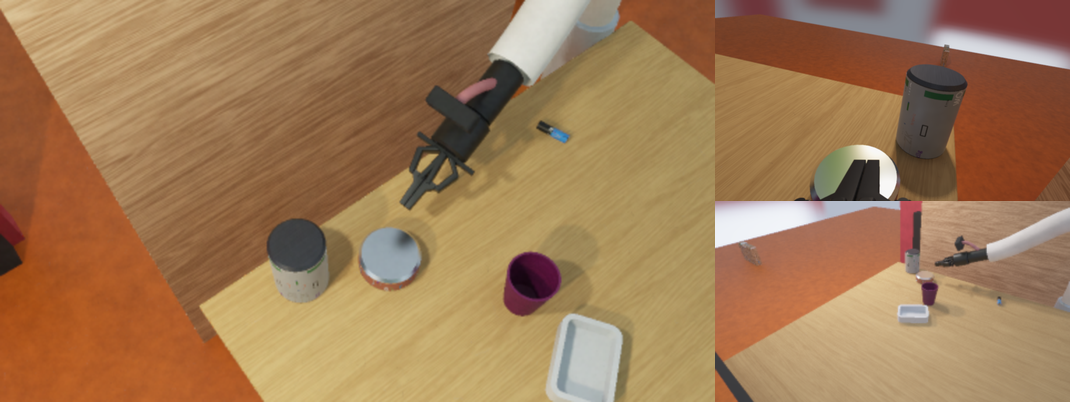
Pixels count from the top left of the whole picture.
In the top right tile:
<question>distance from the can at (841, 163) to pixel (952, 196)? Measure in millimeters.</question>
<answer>About 129 mm.</answer>
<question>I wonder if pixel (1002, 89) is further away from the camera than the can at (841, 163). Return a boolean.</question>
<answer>True</answer>
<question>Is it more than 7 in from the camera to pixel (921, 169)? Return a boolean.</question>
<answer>True</answer>
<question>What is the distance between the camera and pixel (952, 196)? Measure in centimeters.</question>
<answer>About 21.3 cm.</answer>
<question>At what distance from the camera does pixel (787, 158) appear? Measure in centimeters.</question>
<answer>About 23.1 cm.</answer>
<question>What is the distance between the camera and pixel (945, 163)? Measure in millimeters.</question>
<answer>About 254 mm.</answer>
